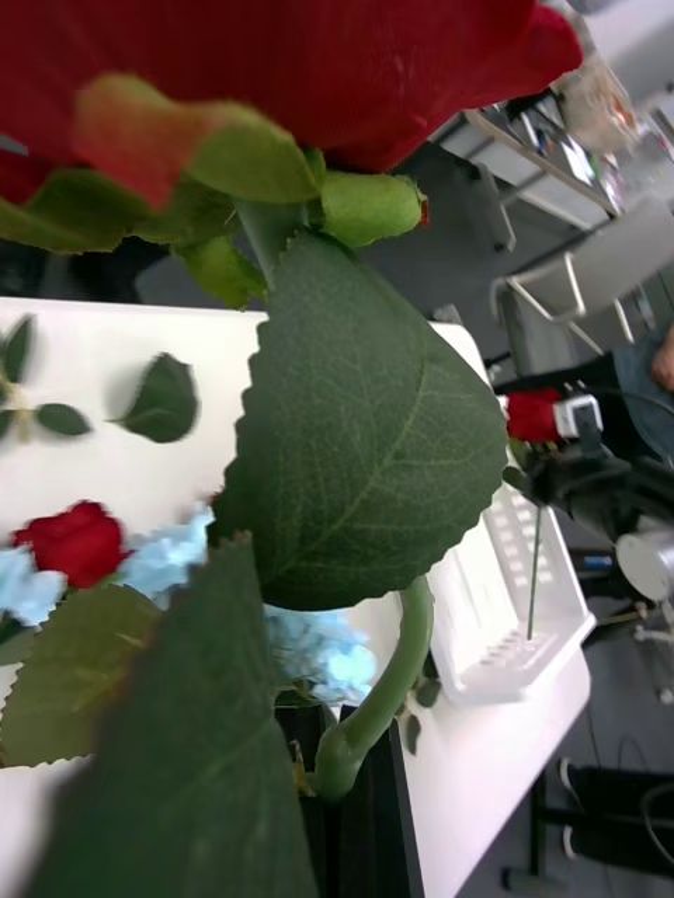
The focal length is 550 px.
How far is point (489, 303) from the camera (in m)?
2.95
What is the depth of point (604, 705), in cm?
254.7
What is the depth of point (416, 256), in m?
2.58
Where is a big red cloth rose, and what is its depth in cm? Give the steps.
Position in the image: (84, 543)
Endpoints: (46, 570), (106, 511)
Size in pixels = √((106 − 46)² + (570 − 511)²) = 84 px
Physical size ≈ 5.7 cm
Distance from the camera = focal length × physical size / size in pixels = 550 × 5.7 / 84 = 37.3 cm
